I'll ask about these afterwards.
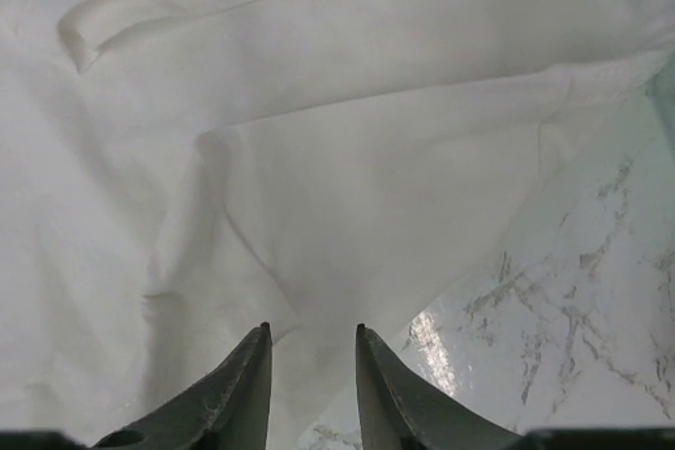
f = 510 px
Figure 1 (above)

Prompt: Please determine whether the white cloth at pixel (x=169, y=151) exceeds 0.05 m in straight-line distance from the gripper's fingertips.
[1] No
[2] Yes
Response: [2]

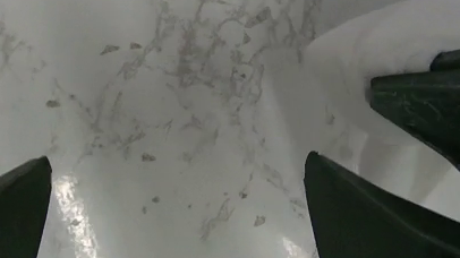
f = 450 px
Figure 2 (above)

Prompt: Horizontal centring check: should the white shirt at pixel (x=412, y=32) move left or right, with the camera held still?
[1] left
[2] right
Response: [1]

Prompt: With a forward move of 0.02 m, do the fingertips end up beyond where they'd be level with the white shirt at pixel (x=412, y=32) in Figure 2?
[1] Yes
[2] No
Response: [2]

